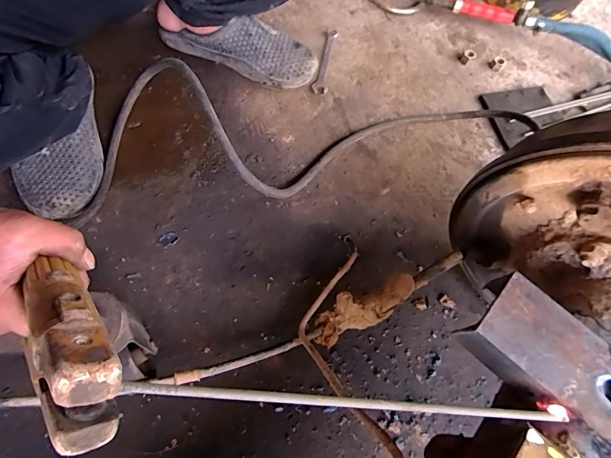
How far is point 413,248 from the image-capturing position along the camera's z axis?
543mm

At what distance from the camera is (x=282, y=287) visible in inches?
19.65

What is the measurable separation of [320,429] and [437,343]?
179mm

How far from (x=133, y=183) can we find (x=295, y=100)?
11.15 inches

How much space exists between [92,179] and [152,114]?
0.151 meters

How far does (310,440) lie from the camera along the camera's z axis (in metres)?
0.428

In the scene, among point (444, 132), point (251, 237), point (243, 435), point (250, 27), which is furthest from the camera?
point (444, 132)

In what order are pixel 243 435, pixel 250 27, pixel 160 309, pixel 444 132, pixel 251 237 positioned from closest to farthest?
pixel 243 435 < pixel 160 309 < pixel 251 237 < pixel 250 27 < pixel 444 132

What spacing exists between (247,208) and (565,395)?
1.297 feet

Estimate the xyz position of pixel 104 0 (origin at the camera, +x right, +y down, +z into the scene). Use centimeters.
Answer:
(-20.9, -23.7, 38.7)

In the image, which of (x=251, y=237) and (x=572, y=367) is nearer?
(x=572, y=367)

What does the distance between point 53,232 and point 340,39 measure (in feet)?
1.961

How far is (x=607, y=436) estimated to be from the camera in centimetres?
27.9

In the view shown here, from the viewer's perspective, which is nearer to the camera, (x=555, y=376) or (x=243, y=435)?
(x=555, y=376)

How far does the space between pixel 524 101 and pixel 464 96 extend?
0.102 m

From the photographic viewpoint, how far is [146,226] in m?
0.506

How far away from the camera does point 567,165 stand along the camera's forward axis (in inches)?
12.42

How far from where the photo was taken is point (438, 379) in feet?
1.563

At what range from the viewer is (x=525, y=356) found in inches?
11.46

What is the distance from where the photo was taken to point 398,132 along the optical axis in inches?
24.65

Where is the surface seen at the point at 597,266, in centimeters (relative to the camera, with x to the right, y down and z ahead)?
(24.7, 3.2, 34.4)

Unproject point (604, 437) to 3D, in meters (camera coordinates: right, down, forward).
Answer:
(0.204, 0.143, 0.279)

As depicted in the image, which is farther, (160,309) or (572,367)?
(160,309)
